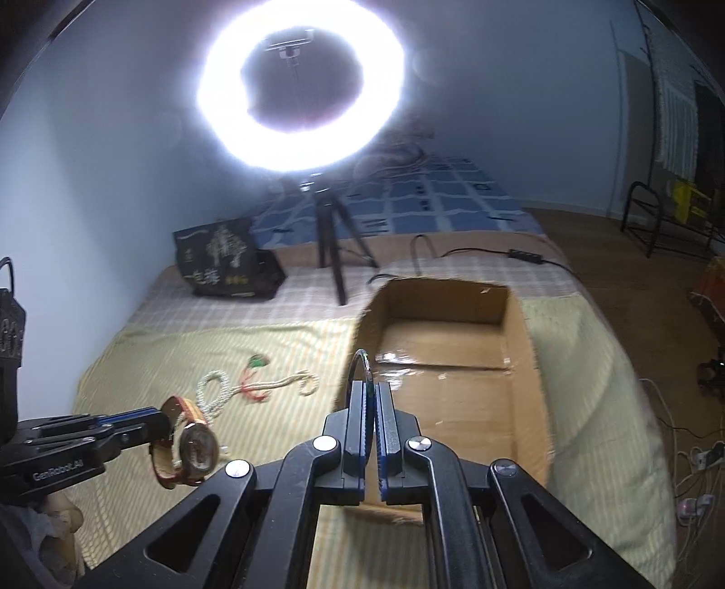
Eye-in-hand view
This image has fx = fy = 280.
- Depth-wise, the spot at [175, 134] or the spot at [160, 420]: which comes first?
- The spot at [160, 420].
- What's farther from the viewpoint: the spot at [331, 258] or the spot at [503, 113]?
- The spot at [503, 113].
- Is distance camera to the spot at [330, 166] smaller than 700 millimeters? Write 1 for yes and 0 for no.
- 1
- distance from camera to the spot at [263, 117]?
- About 295 millimeters.
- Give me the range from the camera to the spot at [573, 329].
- About 302 millimeters.
